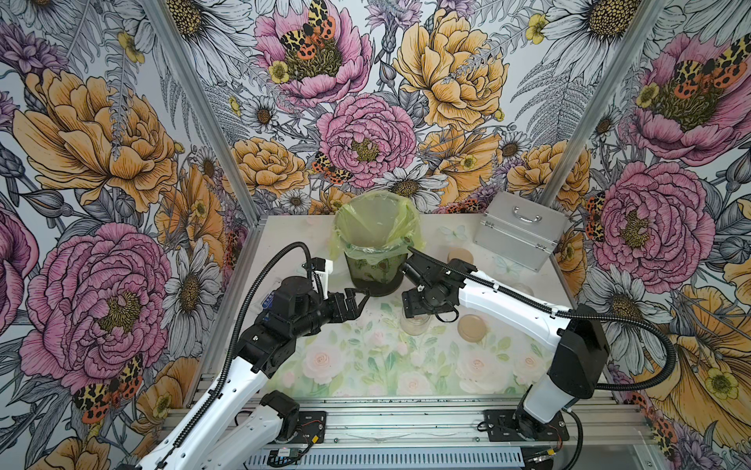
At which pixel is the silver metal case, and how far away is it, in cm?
(525, 231), 98.4 cm
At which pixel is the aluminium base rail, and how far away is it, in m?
(433, 433), 0.747 m
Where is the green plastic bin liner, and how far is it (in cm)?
(377, 227), 94.1 cm
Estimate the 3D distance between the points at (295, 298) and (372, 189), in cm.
72.0
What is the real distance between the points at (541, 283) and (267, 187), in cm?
108.4
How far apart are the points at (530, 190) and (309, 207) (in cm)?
90.4
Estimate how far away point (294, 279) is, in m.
0.57
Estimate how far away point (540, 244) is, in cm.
97.8
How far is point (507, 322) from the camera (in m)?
0.52
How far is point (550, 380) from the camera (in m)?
0.50
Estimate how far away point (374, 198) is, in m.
0.92
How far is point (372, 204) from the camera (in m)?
0.92
